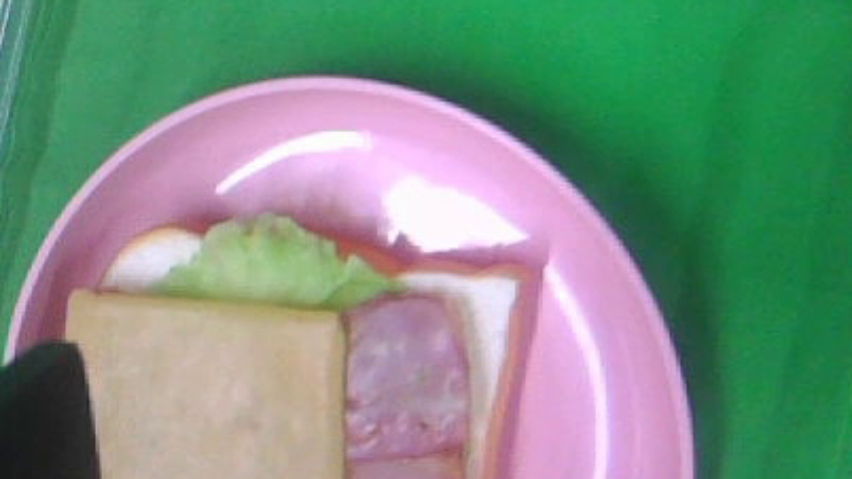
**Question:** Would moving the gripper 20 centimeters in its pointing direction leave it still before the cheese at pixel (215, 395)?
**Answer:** no

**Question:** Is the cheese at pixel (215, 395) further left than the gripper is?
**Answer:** yes

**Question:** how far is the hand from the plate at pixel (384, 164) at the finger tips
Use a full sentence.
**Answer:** The distance separating the plate from the fingertips is 21.2 centimeters.

